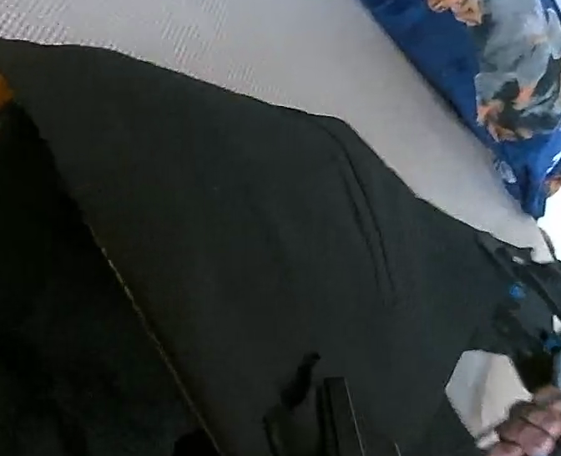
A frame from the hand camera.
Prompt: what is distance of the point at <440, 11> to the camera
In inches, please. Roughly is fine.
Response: about 16 inches

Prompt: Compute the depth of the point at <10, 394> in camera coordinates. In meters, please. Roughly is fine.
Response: about 0.13 meters

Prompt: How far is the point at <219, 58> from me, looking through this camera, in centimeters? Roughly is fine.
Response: about 26 centimeters

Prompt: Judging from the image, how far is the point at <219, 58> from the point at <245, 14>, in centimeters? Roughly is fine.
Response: about 5 centimeters

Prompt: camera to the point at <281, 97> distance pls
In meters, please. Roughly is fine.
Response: about 0.29 meters

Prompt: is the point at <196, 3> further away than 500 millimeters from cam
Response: no

